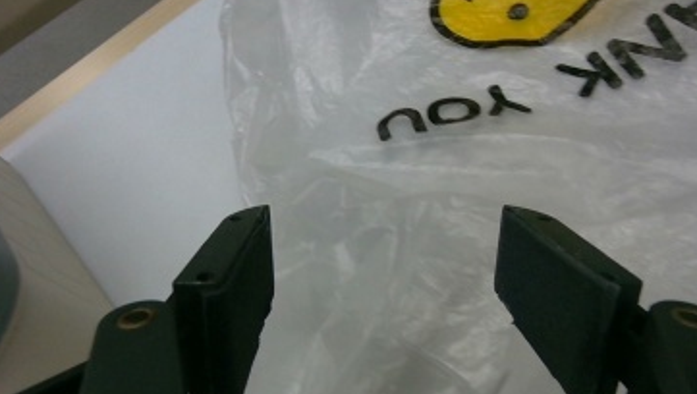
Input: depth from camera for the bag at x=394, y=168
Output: 21.3 centimeters
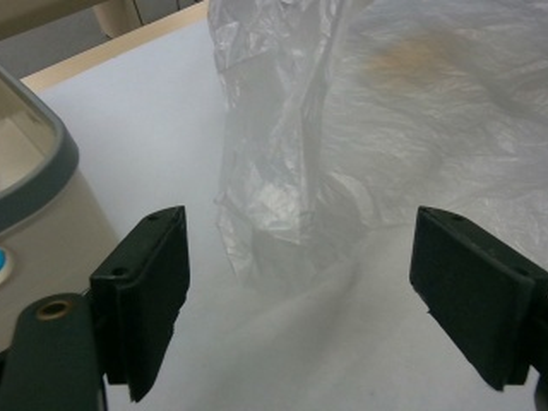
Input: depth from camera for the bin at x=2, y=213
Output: 15.4 centimeters
